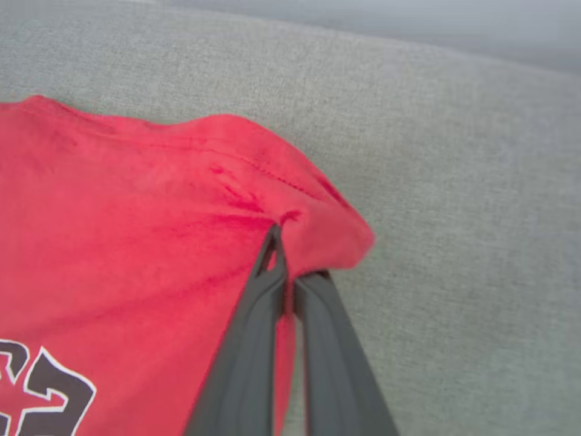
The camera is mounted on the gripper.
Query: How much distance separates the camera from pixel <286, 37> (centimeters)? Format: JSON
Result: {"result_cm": 19.7}
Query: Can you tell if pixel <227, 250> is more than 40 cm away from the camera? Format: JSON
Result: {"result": false}
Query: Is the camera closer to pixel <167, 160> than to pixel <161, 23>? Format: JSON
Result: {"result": true}
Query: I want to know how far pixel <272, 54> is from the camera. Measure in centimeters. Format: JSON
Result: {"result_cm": 19.3}
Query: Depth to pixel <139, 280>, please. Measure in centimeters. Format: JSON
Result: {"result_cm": 16.7}
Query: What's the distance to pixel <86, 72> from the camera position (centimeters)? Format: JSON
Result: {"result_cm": 19.9}
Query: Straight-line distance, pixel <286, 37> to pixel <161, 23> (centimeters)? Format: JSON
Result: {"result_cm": 9.2}
